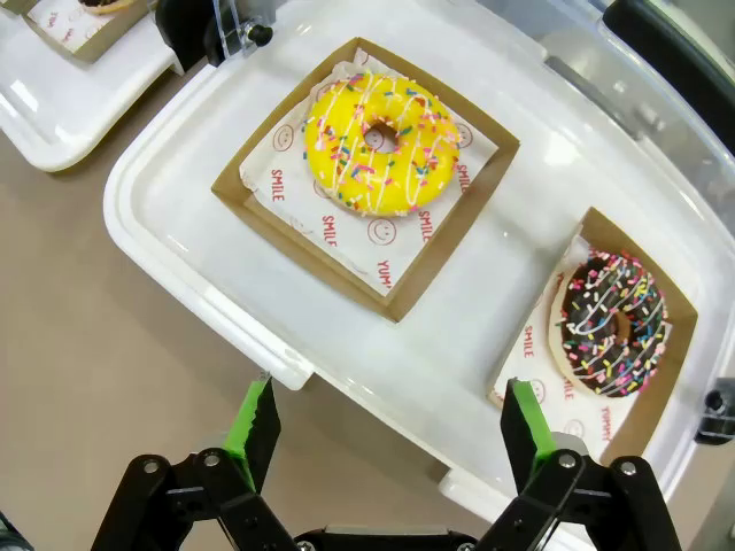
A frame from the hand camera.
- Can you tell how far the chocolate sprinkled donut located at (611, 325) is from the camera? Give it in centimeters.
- 22.4 centimeters.
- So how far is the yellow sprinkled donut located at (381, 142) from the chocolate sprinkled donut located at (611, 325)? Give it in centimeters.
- 18.3 centimeters.
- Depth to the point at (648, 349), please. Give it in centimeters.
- 22.5 centimeters.
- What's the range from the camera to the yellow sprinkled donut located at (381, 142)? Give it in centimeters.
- 24.7 centimeters.
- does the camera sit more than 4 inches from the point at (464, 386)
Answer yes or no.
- Yes.
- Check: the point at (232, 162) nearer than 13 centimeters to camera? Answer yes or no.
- No.
